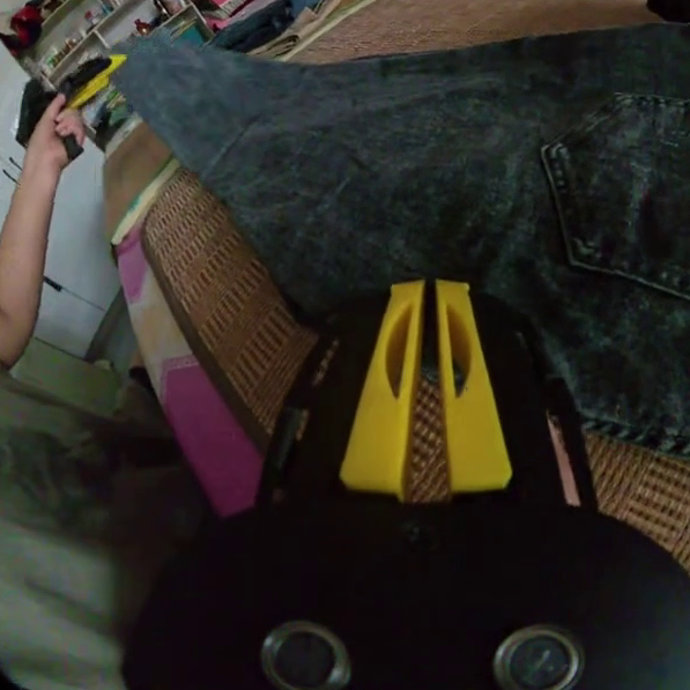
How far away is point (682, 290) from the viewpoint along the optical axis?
0.127 metres

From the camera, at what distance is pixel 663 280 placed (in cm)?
13.5

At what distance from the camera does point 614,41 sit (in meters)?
0.149

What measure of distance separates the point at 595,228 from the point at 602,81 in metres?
0.187

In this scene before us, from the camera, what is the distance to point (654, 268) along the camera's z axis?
5.49 inches

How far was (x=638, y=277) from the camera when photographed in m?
0.147

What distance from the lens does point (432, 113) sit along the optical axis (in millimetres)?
284

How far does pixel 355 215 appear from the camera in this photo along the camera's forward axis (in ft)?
0.937

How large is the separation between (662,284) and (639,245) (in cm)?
3.2

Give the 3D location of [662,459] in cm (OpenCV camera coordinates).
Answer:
(19.5, 8.8, 13.8)

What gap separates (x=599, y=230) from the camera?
0.544 feet

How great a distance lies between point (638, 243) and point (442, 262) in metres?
0.148

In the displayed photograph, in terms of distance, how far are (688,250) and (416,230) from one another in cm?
21.2

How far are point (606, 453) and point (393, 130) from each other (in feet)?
1.193

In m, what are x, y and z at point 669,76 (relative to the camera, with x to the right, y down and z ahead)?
(0.288, -0.242, 0.123)

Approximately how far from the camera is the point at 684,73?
10.9 centimetres

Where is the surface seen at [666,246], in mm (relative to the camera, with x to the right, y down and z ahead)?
(206, -56, 134)

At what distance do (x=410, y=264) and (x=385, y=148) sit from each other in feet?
0.490
